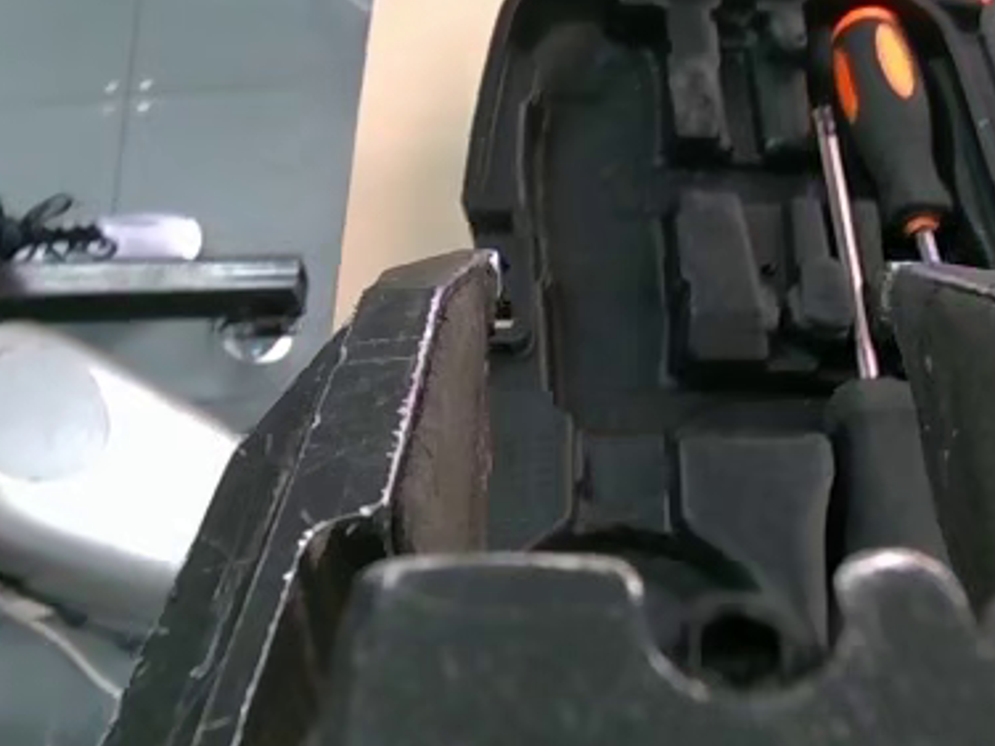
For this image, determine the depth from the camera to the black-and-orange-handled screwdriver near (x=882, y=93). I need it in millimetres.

In camera coordinates, the black-and-orange-handled screwdriver near (x=882, y=93) has a depth of 300 millimetres.

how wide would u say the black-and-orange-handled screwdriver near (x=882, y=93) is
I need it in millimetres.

The physical width of the black-and-orange-handled screwdriver near (x=882, y=93) comes out to 22 millimetres.

